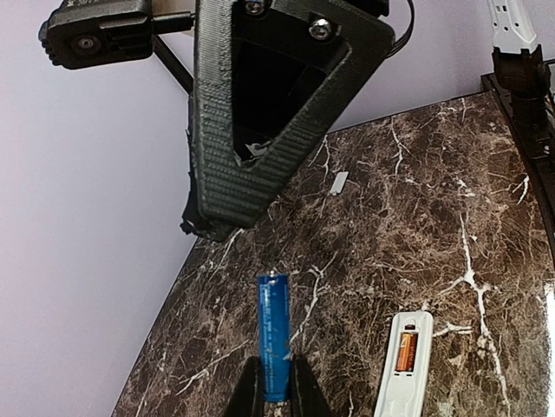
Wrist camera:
What's the 3D distance the spot at pixel (493,333) to the orange battery at (406,352) (millimetres)? ~102 millimeters.
whats closer to the camera the orange battery at (406,352) or the spot at pixel (331,241) The orange battery at (406,352).
Okay, the spot at pixel (179,234) versus the spot at pixel (80,384): which one's closer to the camera? The spot at pixel (80,384).
In this picture, how far from the camera is the spot at pixel (497,324) (millimetres)? ~240 millimeters.
